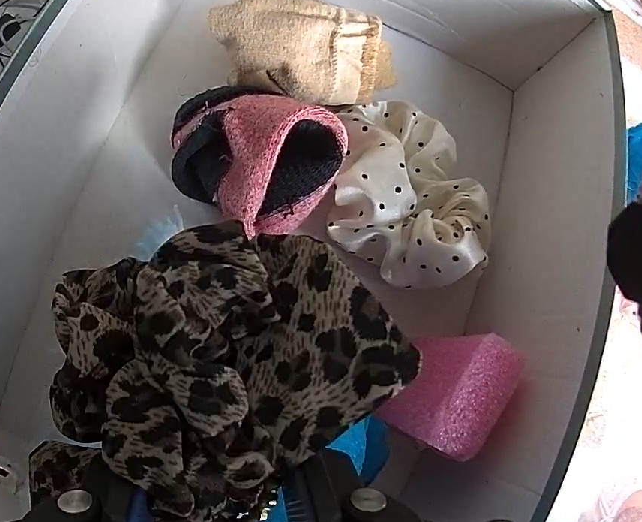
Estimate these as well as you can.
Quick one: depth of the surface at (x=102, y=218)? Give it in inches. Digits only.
7.6
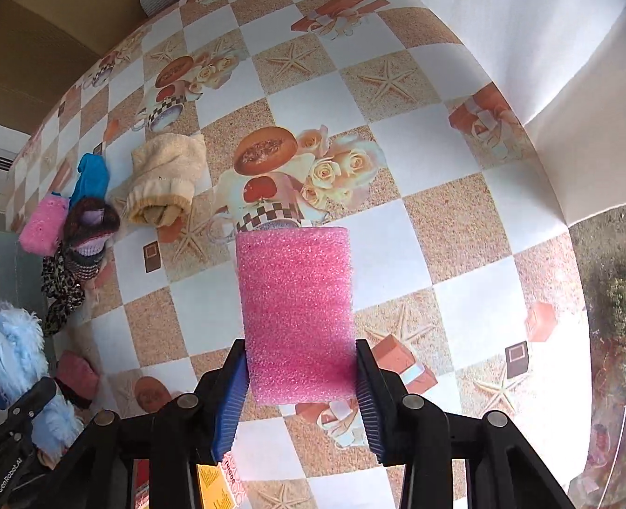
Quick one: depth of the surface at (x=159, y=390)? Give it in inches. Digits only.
8.5
